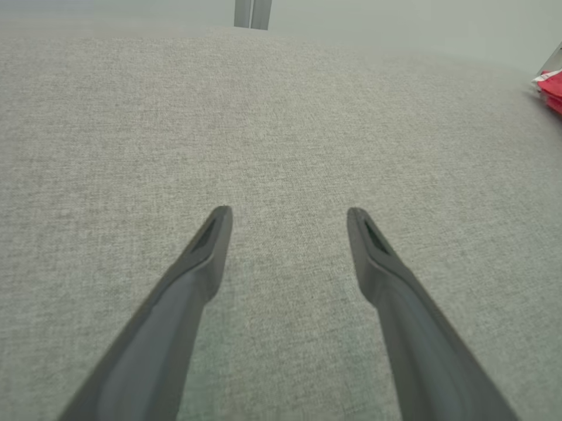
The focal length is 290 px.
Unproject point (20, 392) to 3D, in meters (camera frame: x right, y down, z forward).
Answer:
(-0.084, 0.059, 0.088)

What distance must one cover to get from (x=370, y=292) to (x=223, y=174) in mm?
102

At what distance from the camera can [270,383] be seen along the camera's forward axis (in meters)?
0.106

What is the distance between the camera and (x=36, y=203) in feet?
0.408

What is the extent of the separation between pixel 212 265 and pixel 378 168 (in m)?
0.139

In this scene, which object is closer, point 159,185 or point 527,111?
point 159,185

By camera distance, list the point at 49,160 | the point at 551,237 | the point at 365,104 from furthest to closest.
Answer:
1. the point at 365,104
2. the point at 551,237
3. the point at 49,160

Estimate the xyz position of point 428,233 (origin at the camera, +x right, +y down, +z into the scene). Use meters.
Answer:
(0.083, 0.013, 0.160)

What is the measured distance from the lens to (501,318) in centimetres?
14.1

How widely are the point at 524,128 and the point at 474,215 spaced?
0.181 m

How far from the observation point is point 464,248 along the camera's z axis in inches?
6.29

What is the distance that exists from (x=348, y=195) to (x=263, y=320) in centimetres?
8.5

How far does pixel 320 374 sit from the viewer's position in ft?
0.363

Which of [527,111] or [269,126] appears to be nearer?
[269,126]

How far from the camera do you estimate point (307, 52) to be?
0.289 meters

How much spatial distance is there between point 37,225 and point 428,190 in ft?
0.682

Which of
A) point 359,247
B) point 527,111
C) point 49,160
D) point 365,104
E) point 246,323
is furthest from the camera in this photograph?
point 527,111

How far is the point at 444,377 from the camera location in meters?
0.055

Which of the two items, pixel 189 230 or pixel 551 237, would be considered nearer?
pixel 189 230

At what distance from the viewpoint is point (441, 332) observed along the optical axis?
62 mm

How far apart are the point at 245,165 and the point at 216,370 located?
0.102m

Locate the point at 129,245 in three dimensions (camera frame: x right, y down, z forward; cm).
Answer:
(-6.5, 1.5, 12.2)

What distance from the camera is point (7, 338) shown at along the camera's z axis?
3.74 inches
